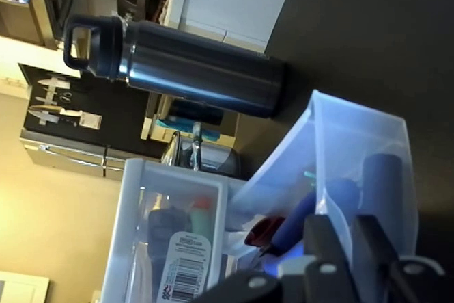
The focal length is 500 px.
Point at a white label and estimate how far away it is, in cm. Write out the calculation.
Location: (187, 260)
Edges: (164, 266), (206, 276)
Apparent size = sqrt((206 - 164)**2 + (276 - 266)**2) = 43 px
Real size ~ 2.9 cm
Depth = focal length * real size / apparent size = 500 * 2.9 / 43 = 33.7 cm
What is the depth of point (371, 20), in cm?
41.3
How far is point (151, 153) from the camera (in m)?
3.584
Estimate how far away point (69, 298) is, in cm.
375.9
